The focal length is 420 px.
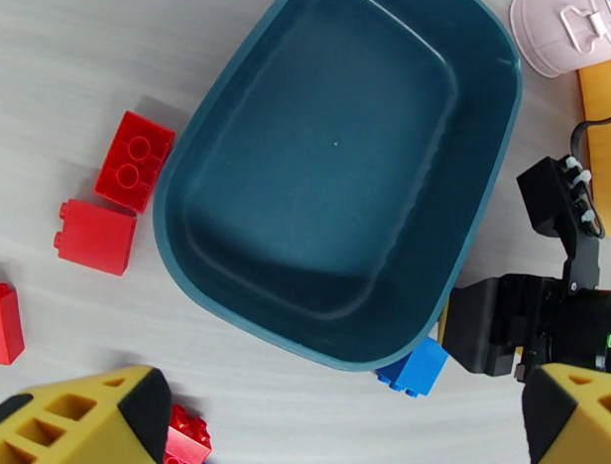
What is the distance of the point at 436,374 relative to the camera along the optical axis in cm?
26.8

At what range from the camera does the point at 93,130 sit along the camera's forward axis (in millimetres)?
218

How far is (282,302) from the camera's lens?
0.850 ft

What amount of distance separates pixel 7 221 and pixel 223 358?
161 millimetres

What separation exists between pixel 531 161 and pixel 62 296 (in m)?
0.387

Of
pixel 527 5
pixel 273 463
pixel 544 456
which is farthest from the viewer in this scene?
pixel 527 5

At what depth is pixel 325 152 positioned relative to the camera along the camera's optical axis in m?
0.267

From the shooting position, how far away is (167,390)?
3.88 inches

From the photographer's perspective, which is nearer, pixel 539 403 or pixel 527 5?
pixel 539 403

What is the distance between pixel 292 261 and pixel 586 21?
0.984ft

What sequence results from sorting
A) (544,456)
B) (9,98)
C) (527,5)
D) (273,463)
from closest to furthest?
(544,456) → (9,98) → (273,463) → (527,5)

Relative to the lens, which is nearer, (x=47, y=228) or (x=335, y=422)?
(x=47, y=228)

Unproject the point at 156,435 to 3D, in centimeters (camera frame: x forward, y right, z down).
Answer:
(9.0, -3.8, 5.1)

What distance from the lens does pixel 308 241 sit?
0.870 ft

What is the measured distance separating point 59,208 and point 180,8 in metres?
0.146

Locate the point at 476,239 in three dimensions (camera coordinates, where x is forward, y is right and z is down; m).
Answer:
(0.315, 0.137, 0.007)

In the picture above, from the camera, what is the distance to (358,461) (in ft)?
0.938

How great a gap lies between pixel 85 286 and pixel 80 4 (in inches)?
6.96

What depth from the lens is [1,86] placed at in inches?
7.56

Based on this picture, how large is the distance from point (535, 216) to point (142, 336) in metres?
0.259

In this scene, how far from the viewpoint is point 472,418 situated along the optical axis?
1.069 feet

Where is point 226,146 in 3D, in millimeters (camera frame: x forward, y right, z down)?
(245, -48, -51)

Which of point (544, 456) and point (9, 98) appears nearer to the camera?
point (544, 456)
